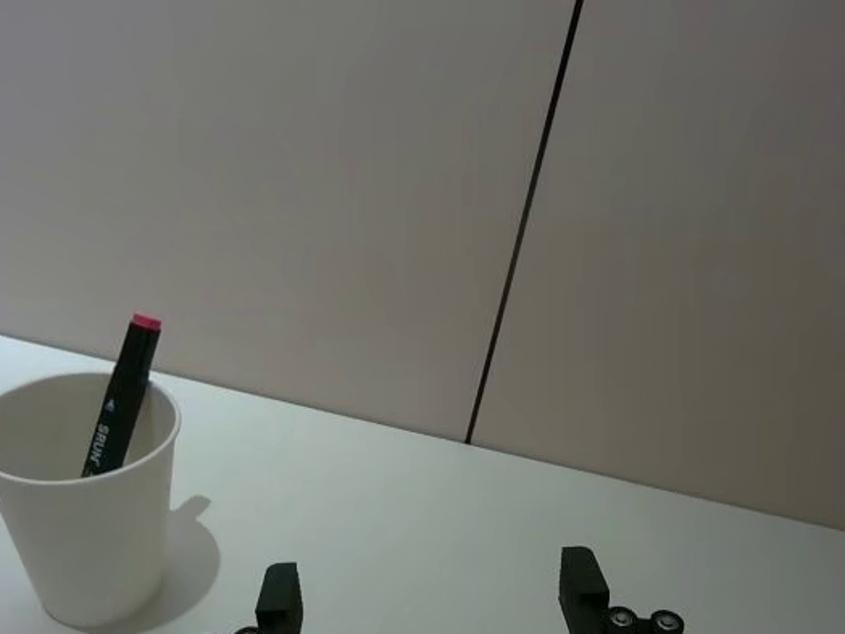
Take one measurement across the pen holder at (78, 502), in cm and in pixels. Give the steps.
Real size ≈ 13.1 cm
Edge pixels: (47, 378), (154, 595)
Size in the image = √((154 - 47)² + (595 - 378)²) = 242 px
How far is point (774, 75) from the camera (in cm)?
35.4
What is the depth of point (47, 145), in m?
0.449
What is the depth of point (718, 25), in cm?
34.6
